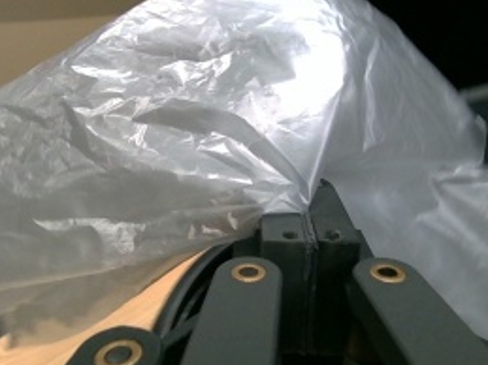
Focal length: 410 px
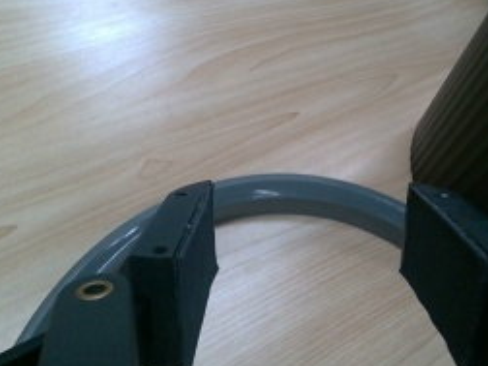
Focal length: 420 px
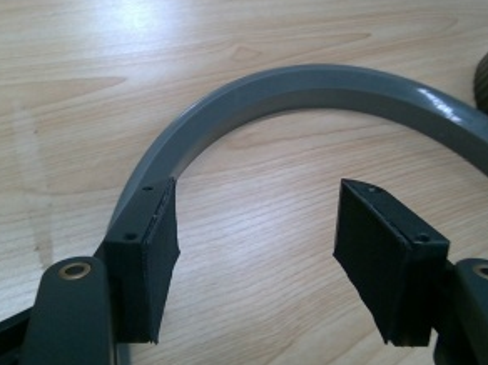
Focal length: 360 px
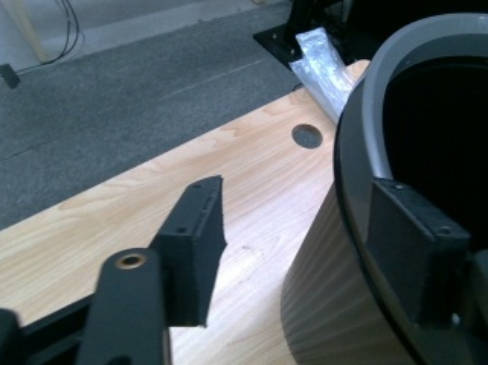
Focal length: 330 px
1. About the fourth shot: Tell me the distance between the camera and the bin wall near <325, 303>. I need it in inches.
The depth is 8.3 inches.
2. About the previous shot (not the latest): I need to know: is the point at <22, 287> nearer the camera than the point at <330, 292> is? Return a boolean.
True
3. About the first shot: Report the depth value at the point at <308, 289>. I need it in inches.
The camera is 3.3 inches from the point at <308, 289>.
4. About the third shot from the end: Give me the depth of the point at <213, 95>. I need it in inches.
About 10.9 inches from the camera.
